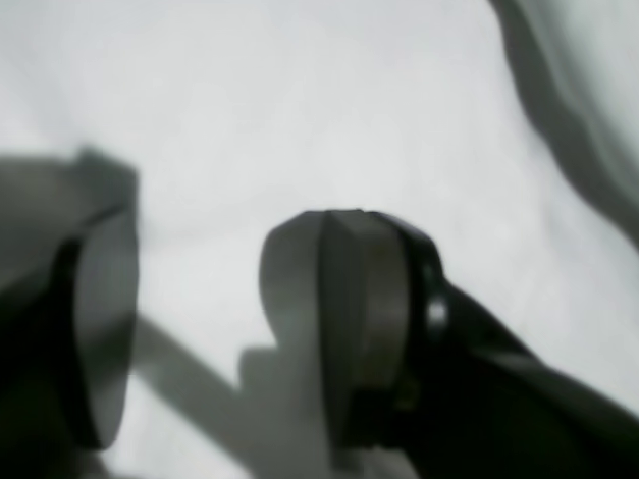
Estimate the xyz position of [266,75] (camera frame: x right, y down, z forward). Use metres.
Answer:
(-0.012, -0.036, 0.127)

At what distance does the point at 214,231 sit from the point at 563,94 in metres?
0.085

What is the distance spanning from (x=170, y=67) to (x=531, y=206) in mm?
86

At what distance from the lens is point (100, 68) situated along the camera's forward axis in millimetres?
121

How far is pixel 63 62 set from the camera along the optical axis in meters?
0.120

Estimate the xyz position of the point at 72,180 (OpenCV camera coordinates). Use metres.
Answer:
(-0.054, -0.013, 0.116)

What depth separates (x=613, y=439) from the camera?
6.1 centimetres

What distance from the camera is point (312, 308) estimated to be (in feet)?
0.396

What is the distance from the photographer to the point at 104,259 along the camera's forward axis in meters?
0.092

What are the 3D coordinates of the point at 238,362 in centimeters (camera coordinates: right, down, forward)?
(-1.7, 2.6, 11.6)

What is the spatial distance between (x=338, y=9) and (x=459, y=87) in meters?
0.032

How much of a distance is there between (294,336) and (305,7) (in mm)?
74

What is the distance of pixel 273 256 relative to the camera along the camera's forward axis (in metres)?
0.121

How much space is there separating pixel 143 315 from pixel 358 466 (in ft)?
0.185

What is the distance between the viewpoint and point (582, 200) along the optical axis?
0.443 feet

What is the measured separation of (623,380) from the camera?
0.130m

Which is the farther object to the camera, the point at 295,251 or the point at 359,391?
the point at 295,251

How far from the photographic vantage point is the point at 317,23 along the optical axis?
0.430 ft

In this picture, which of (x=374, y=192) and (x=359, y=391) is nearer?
(x=359, y=391)

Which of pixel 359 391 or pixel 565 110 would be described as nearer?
pixel 359 391

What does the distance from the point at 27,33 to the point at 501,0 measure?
108 mm
